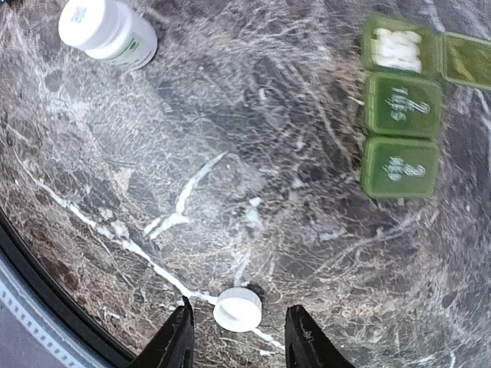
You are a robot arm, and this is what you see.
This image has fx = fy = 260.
<question>To increase the gap between the white round cap located at (x=238, y=313) and the white bottle cap located at (x=89, y=22) by moving only the white round cap located at (x=238, y=313), do I sweep it right or left in the image? Format: JSON</question>
<answer>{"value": "right"}</answer>
<question>Suppose the small white bottle located at (x=103, y=28) stays put and the white round cap located at (x=238, y=313) gets nudged away from it. Seen from the camera, does the white round cap located at (x=238, y=313) slide left or right? Format: JSON</question>
<answer>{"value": "right"}</answer>
<question>When painting this scene from back to front, would the white round cap located at (x=238, y=313) be painted before the white bottle cap located at (x=89, y=22)? Format: JSON</question>
<answer>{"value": "yes"}</answer>
<question>A rangefinder aimed at the white round cap located at (x=238, y=313) accidentally measured the white bottle cap located at (x=89, y=22) instead. Is the resulting reading for the white round cap located at (x=238, y=313) too high or too low? Format: JSON</question>
<answer>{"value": "too low"}</answer>
<question>Does moving the white bottle cap located at (x=89, y=22) to the image centre require decreasing its x-coordinate? Format: JSON</question>
<answer>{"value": "no"}</answer>
<question>Which vertical edge of the frame is not the closest one to the dark green three-compartment pill box located at (x=403, y=99), right or left? Format: JSON</question>
<answer>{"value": "left"}</answer>
